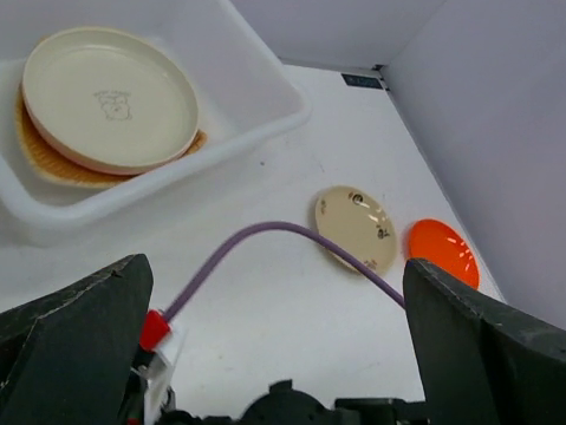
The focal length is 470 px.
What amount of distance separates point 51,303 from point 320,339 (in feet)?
1.712

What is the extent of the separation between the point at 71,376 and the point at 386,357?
1.920 feet

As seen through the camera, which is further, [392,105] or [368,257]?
[392,105]

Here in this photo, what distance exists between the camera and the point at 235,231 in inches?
24.14

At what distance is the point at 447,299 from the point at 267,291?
0.497 meters

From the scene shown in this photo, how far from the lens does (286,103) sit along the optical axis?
63.1 centimetres

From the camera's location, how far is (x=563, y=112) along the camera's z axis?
30.24 inches

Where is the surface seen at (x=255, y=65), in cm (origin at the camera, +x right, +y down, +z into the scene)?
(-3.7, -20.2, 64.0)

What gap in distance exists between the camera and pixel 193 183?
619 millimetres

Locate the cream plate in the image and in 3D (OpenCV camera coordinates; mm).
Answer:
(109, 98), at (-208, -137, 558)

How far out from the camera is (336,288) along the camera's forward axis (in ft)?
2.126

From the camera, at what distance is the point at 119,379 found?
0.126 m

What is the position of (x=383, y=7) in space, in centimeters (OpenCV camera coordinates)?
(19.2, -39.1, 87.8)

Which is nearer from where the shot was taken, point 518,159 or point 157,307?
point 157,307

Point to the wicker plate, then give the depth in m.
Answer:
(41, 158), 0.488 m

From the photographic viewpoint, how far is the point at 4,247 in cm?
46.7

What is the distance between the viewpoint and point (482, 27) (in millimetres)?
867

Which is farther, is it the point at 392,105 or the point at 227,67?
the point at 392,105

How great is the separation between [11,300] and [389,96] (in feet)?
2.637
